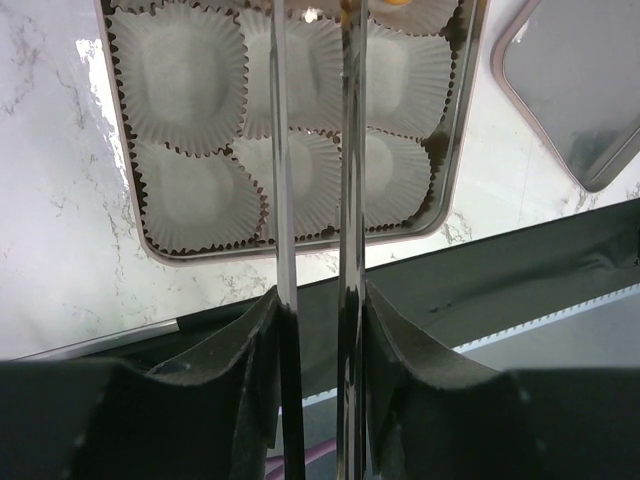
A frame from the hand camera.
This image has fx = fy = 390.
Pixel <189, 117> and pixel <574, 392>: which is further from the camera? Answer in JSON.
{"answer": "pixel <189, 117>"}
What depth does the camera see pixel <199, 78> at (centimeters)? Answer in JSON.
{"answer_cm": 21.5}
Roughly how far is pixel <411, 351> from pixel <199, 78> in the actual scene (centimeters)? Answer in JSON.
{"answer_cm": 19.6}
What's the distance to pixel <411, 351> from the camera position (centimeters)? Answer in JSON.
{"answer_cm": 8.3}
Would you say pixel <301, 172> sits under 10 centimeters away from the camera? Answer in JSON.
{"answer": false}
